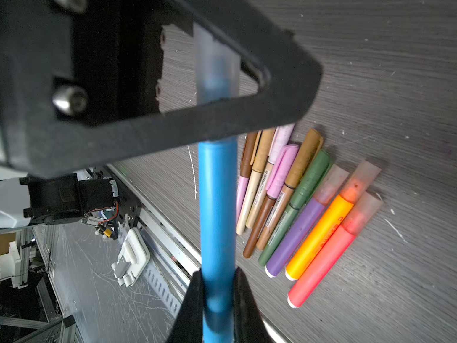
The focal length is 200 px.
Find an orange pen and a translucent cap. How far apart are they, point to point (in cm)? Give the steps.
Orange pen: at (365, 173), depth ~ 17.0 cm
Translucent cap: at (369, 204), depth ~ 16.6 cm
Difference in the image plane ~ 2.4 cm
Depth difference = 17.0 - 16.6 = 0.4 cm
Distance = sqrt(difference in the image plane**2 + depth difference**2) = sqrt(2.4**2 + 0.4**2) = 2.4 cm
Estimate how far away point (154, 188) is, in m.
0.365
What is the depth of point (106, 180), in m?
0.414
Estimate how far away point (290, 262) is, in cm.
21.2
